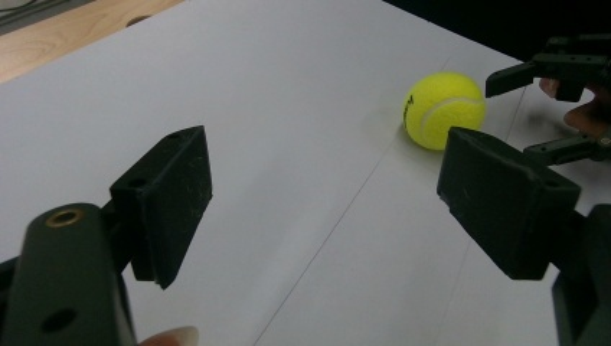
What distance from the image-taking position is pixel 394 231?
0.237 meters

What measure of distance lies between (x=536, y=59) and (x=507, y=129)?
0.074 meters

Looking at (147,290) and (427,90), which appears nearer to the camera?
(147,290)

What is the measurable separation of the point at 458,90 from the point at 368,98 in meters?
0.095

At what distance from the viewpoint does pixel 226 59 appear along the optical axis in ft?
1.064

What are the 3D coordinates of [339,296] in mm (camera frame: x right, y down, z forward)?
(22, 80, 204)

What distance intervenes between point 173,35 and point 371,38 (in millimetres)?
231

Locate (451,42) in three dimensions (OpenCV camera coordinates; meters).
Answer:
(0.194, -0.174, 0.413)

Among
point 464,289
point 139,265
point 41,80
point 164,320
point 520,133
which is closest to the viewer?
point 139,265

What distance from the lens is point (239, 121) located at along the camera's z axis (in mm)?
277

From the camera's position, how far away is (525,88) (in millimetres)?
373

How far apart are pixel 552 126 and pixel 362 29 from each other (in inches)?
9.63

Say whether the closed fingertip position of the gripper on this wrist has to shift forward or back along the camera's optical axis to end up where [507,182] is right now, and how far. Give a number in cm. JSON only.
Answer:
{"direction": "back", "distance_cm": 3.0}

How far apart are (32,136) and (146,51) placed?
13.2cm

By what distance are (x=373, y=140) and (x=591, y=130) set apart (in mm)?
206

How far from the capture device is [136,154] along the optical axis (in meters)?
0.244

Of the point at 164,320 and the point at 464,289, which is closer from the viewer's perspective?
the point at 164,320

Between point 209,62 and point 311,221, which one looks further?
point 209,62

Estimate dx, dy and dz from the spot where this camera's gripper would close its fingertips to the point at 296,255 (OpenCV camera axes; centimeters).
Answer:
(-1.1, 6.1, 10.7)

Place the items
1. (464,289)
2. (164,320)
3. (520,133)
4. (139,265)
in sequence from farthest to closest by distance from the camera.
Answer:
(520,133), (464,289), (164,320), (139,265)

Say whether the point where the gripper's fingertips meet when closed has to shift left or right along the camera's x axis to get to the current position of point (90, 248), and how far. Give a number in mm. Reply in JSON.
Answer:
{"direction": "left", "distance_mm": 46}

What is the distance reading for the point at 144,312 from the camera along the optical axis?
18.3 cm

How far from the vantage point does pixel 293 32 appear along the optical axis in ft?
1.214

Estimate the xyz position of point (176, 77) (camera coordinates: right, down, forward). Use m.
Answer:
(-0.125, -0.093, 0.301)

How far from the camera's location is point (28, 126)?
247 mm

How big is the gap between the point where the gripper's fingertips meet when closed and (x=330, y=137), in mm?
178

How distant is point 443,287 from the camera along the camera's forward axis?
218 millimetres
